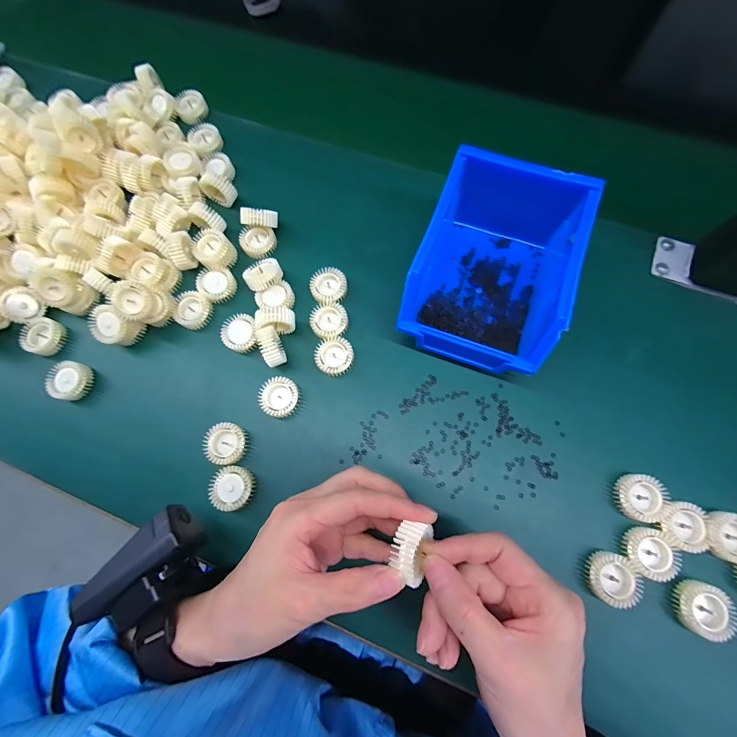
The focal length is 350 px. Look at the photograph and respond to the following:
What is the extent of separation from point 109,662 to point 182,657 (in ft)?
0.12

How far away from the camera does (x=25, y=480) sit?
1.26 meters

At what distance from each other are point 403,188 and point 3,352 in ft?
1.29

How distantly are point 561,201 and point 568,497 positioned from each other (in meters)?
0.22

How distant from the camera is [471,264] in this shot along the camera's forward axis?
30.8cm

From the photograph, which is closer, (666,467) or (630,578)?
(630,578)

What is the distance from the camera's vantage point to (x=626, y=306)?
11.64 inches

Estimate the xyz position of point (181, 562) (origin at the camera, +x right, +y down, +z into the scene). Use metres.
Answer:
(-0.109, 0.114, 0.205)

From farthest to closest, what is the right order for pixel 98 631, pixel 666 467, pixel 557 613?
pixel 666 467 > pixel 98 631 > pixel 557 613

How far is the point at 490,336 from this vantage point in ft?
0.95

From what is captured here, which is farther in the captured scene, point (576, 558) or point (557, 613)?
point (576, 558)

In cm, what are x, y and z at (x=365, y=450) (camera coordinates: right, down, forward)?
(-0.2, 6.4, 27.5)

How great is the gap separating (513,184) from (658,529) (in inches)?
10.66

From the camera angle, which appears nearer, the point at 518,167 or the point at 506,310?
the point at 518,167

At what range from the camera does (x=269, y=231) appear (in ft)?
1.04

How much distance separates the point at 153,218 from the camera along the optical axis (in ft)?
1.01

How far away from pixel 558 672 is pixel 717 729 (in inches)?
6.21

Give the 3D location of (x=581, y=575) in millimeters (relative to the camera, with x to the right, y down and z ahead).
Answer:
(149, 145, 245)

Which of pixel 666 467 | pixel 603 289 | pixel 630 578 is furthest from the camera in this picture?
pixel 603 289

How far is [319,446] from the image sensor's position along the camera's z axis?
0.913ft

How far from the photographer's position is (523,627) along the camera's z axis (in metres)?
0.17

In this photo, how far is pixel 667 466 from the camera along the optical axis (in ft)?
0.86

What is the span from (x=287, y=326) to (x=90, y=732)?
9.57 inches
